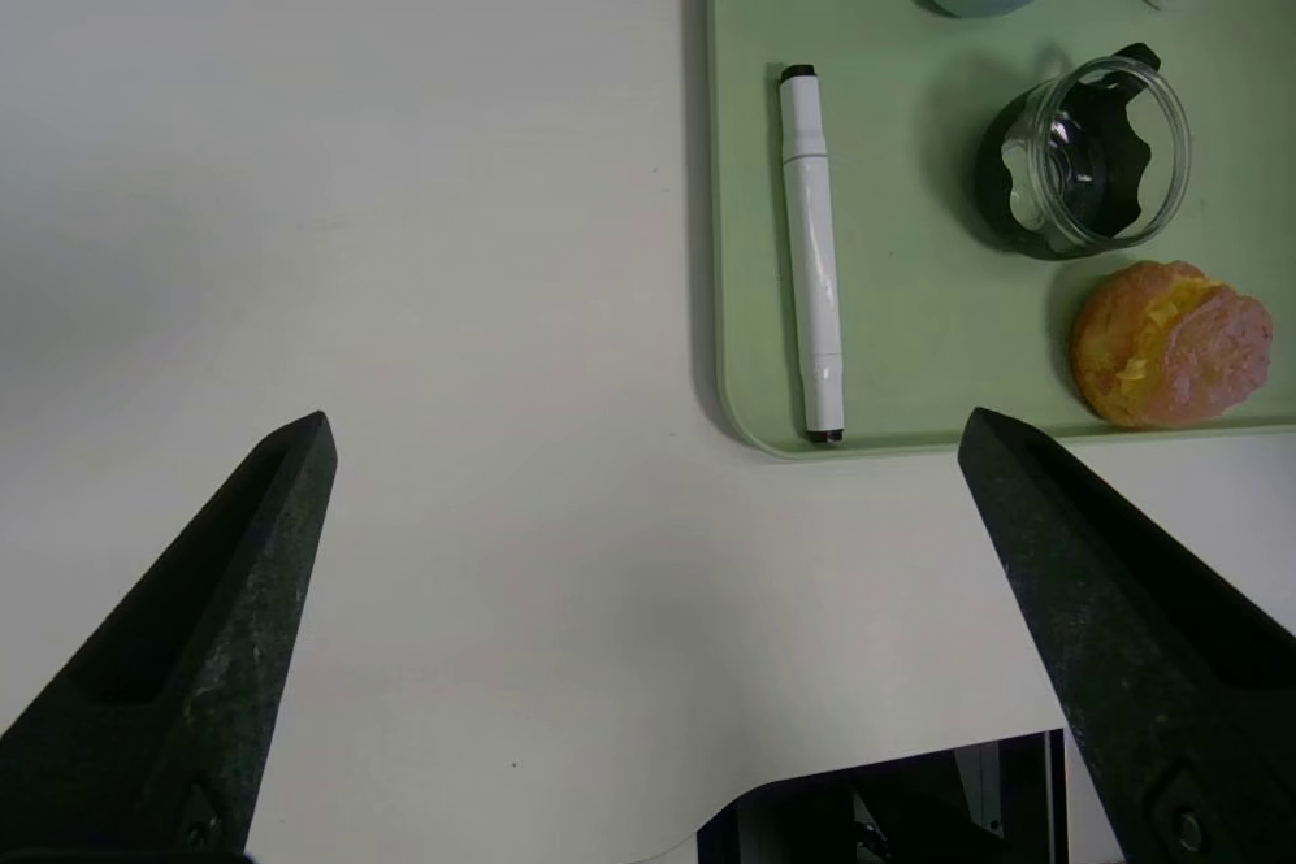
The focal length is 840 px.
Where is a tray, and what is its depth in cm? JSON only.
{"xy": [958, 309], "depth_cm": 37.7}
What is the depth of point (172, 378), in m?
0.300
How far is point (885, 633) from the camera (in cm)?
38.1
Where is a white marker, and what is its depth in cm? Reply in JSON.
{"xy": [797, 88], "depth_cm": 34.2}
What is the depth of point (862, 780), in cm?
47.9
